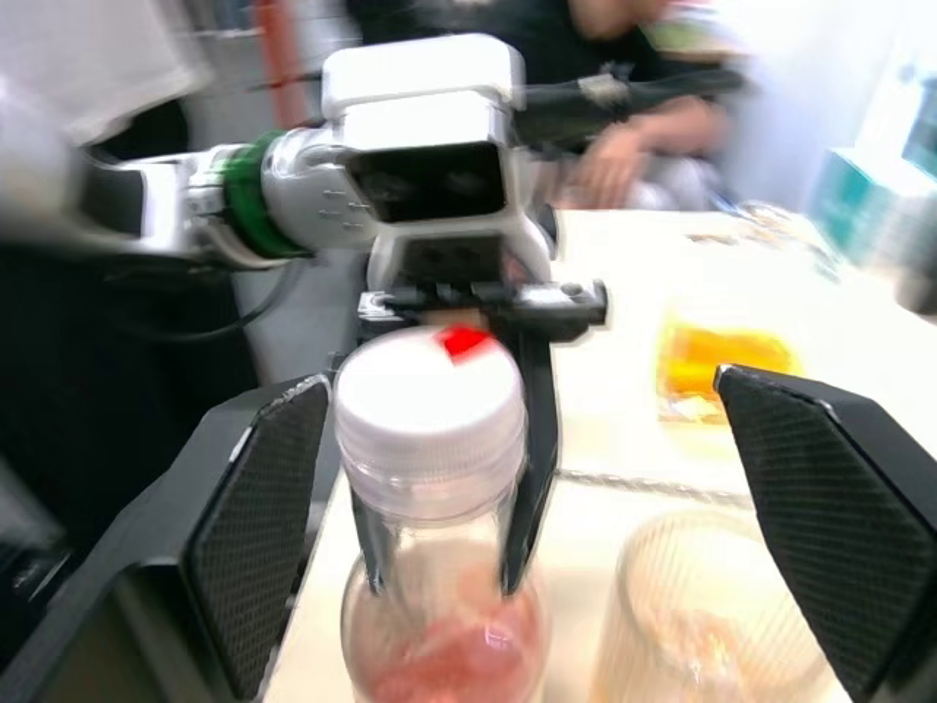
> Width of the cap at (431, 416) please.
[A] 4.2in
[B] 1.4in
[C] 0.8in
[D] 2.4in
B
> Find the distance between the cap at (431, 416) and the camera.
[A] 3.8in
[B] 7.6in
A
